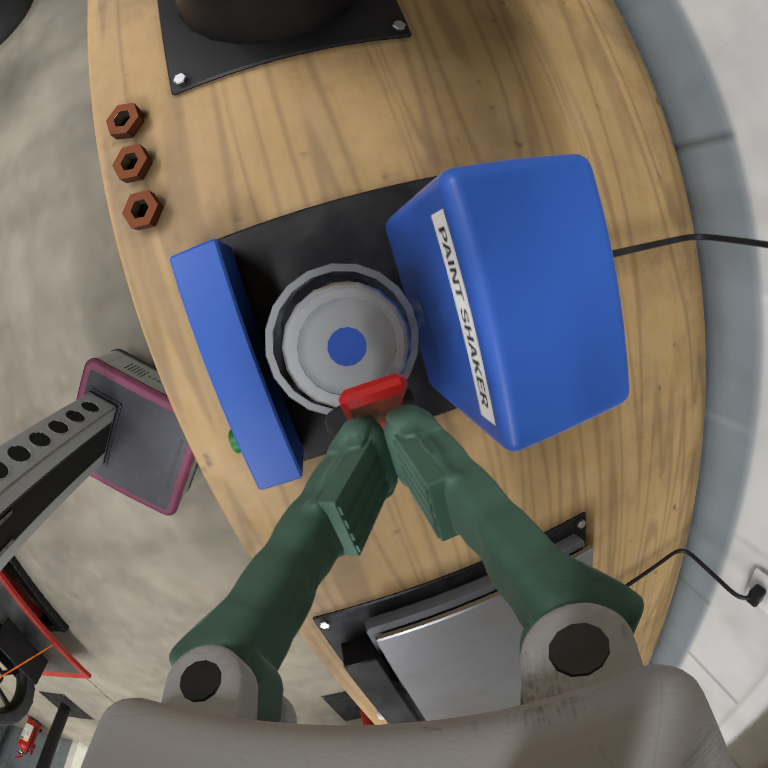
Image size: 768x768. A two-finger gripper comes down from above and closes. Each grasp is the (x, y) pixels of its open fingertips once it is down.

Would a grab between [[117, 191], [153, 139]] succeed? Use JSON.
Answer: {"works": true}

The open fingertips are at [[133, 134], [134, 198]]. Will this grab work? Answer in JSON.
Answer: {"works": false, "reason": "blocked"}

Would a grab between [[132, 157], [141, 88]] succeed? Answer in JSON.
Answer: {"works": false, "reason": "blocked"}

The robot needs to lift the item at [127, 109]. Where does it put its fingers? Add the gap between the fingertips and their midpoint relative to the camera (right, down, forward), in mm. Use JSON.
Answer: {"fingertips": [[107, 146], [148, 101]], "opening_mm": 58, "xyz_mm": [-242, -246, 250]}

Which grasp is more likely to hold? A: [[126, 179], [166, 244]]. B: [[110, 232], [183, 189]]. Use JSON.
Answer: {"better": "B", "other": "blocked"}

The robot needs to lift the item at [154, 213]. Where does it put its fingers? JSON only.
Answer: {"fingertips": [[132, 241], [159, 182]]}

